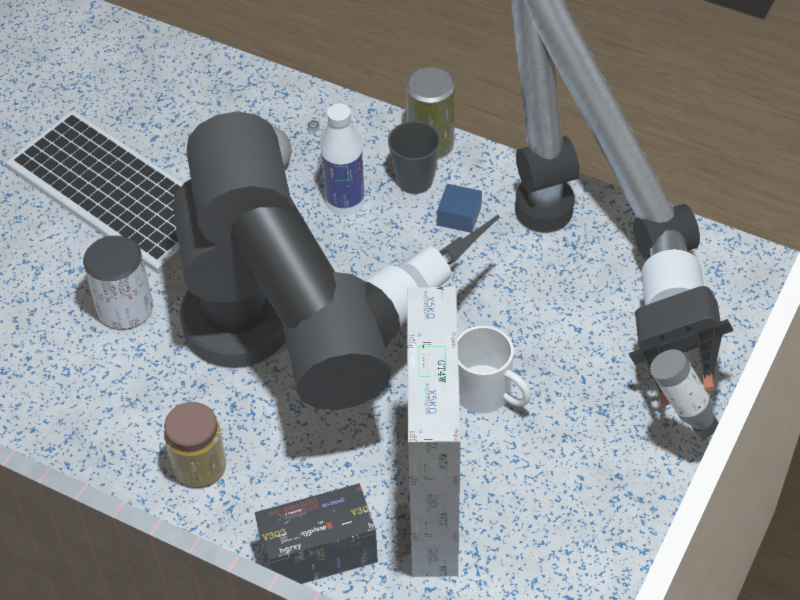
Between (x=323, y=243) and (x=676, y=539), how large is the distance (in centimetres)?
92.3

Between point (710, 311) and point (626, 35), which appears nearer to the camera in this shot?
point (710, 311)

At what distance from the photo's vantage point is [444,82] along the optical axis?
2.22 m

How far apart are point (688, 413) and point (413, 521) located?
34.8cm

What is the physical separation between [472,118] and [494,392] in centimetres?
131.8

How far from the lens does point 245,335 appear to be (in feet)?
6.82

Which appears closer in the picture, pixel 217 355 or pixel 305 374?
pixel 305 374

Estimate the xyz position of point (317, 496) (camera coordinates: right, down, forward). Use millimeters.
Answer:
(-95, 226, 1885)

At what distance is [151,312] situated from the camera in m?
2.15

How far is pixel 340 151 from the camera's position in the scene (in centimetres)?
214.0

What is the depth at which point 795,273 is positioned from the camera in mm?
1571

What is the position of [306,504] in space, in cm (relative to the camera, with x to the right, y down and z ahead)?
(-10.7, 23.4, 187.9)

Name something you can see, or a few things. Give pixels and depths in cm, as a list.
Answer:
- keyboard [104,185]: 226.0 cm

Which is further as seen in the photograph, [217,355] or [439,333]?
[217,355]

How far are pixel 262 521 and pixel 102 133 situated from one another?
71.9cm

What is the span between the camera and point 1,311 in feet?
7.06

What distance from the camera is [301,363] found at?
72.63 inches

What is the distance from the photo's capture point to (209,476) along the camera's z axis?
1968 mm
